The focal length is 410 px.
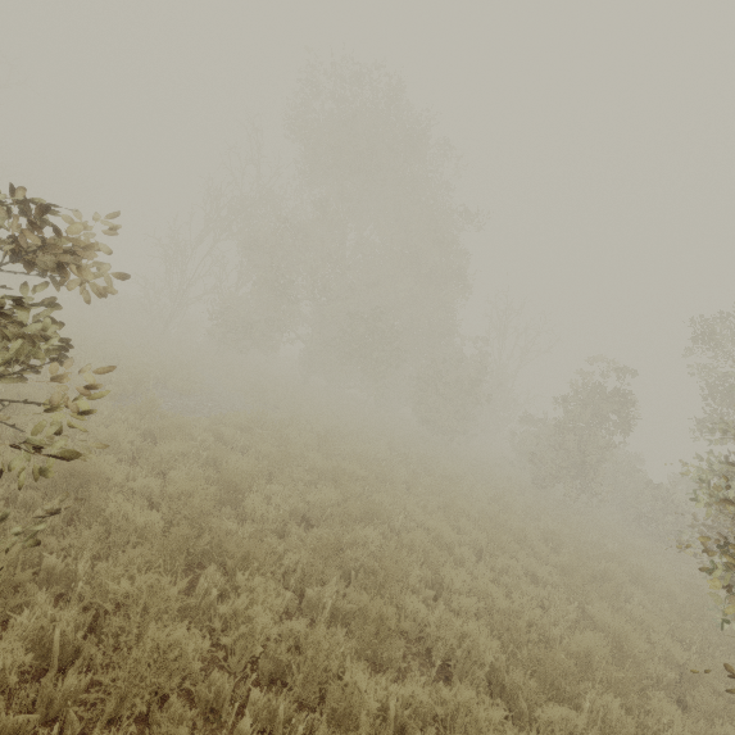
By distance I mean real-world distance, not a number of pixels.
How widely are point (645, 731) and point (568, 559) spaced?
15.0ft

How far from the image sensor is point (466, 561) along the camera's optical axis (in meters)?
7.62

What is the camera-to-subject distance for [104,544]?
14.9 ft

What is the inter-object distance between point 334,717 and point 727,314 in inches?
674

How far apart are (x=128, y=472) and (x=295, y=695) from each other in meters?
4.34

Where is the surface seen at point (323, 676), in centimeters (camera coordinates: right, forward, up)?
(-40, 379, -282)

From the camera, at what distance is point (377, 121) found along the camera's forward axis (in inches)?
794

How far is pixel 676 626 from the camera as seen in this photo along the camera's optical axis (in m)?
8.09

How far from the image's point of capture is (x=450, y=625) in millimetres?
5125

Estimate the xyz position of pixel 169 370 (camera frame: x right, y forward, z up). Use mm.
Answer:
(-7114, 14839, -72)

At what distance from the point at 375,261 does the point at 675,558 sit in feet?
63.8

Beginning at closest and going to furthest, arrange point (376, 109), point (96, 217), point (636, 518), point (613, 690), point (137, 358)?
point (96, 217)
point (613, 690)
point (137, 358)
point (636, 518)
point (376, 109)

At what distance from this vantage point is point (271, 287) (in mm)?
20037

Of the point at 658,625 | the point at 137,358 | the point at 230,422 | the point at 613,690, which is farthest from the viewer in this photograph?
the point at 137,358

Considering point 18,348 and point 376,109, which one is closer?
point 18,348

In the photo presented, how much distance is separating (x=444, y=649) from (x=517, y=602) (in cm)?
171

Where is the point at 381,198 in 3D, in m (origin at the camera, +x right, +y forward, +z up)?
(0.84, 24.48, 10.18)

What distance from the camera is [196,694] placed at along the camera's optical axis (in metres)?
3.40

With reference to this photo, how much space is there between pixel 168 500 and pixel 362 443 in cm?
904

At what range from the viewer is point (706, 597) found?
10.2m

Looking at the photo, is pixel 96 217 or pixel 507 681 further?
pixel 507 681

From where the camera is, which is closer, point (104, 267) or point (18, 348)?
point (18, 348)

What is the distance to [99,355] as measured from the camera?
13384 millimetres
